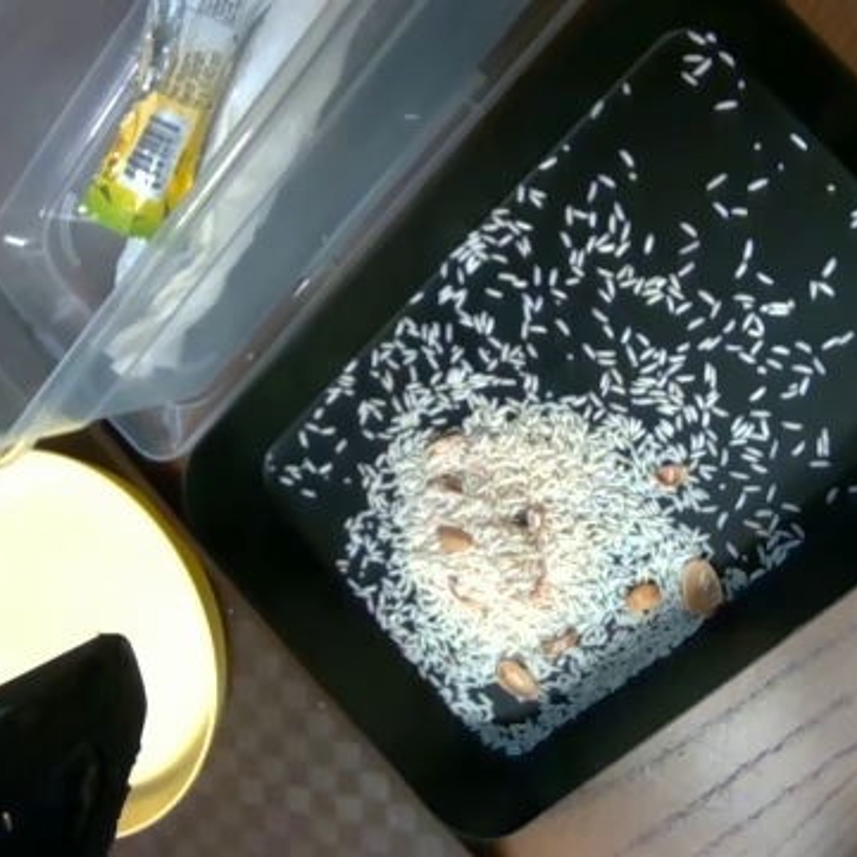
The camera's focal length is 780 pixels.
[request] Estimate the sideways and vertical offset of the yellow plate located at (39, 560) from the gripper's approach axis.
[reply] 9.0 inches to the left, 5.5 inches down
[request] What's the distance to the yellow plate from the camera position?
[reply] 14.4 inches
